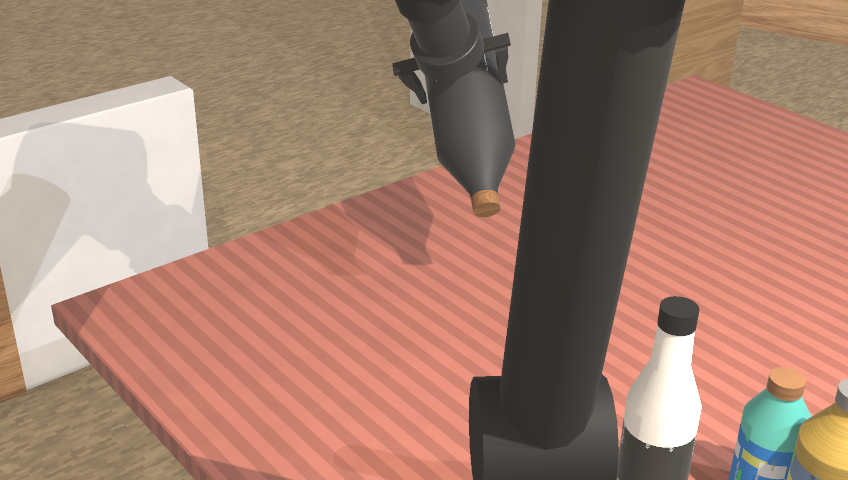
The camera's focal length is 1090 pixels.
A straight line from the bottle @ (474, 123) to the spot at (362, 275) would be 0.25 m long.
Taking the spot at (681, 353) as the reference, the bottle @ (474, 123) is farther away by 0.33 m.
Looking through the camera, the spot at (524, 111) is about 3.07 m away.
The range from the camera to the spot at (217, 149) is 3.16 m.
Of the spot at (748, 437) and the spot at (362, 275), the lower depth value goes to the spot at (748, 437).
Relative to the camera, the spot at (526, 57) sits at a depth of 2.98 m.
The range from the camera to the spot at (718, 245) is 1.38 m.
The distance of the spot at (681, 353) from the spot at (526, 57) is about 2.22 m.
